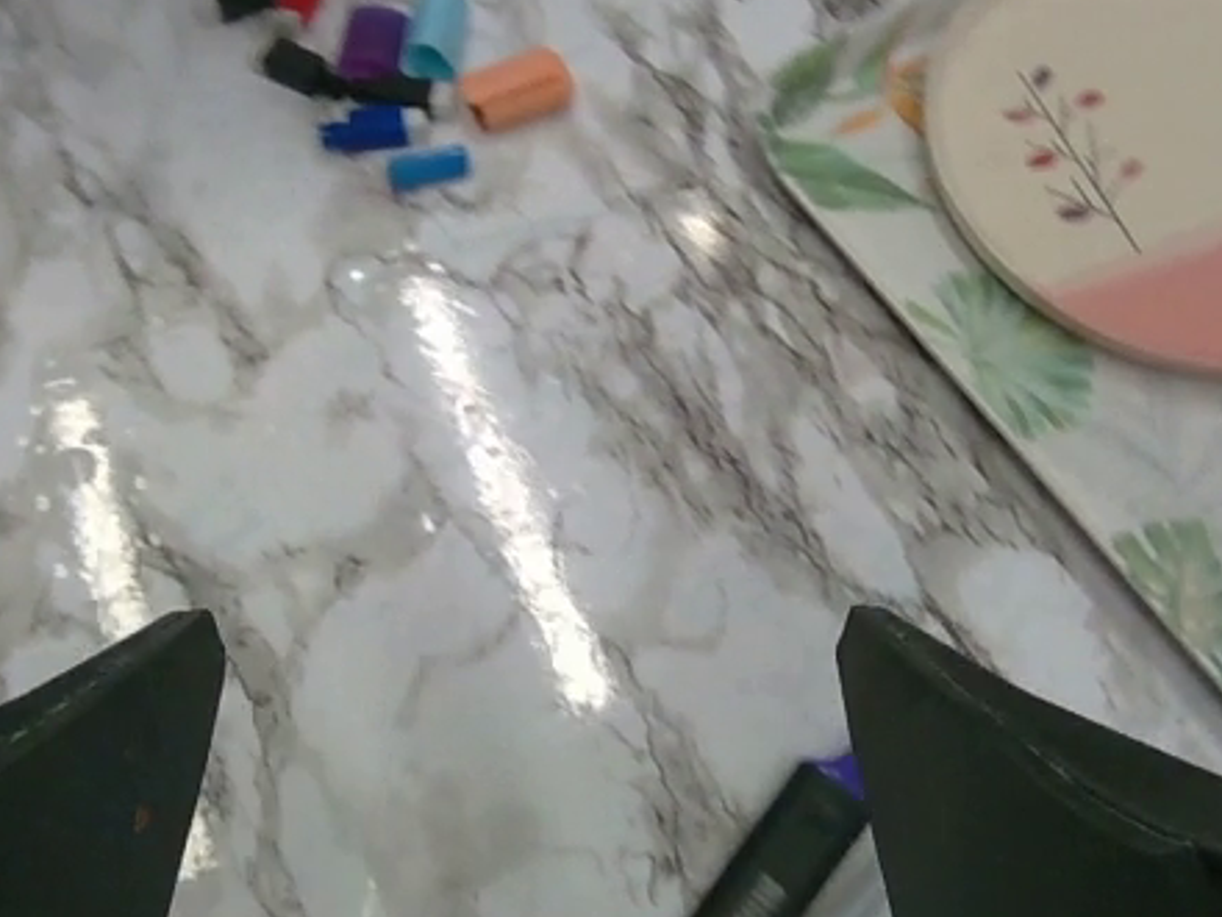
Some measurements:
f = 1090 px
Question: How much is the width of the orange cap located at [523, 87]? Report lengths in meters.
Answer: 0.025m.

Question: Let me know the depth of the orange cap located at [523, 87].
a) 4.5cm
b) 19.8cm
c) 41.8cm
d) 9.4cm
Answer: c

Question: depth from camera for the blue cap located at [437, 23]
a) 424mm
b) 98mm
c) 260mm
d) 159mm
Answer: a

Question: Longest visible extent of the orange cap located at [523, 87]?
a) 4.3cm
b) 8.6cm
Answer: a

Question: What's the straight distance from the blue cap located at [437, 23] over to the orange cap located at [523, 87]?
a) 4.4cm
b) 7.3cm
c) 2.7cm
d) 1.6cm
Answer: a

